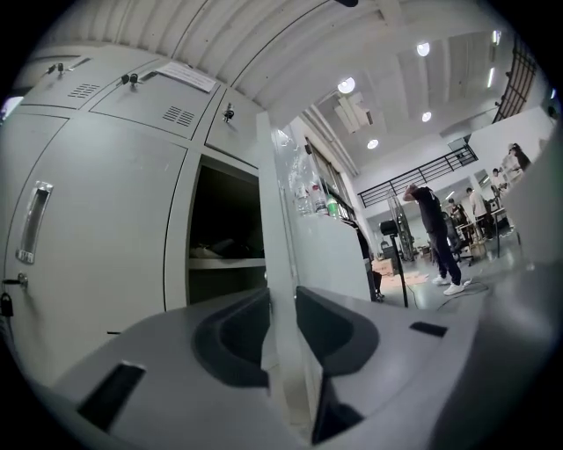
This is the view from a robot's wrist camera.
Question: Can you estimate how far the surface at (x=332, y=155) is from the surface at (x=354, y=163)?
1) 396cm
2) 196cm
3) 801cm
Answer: 2

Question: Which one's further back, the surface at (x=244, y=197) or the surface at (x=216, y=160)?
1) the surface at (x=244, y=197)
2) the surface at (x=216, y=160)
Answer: 1

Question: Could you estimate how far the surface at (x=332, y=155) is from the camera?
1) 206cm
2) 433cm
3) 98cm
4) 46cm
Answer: 2

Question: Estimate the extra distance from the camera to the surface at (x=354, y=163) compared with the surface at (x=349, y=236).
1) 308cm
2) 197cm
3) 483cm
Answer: 3

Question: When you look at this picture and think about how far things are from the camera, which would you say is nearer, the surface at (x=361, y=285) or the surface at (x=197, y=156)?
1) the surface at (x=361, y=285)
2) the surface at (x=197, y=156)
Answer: 2

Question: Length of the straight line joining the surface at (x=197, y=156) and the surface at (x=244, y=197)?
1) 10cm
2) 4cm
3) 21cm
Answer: 3

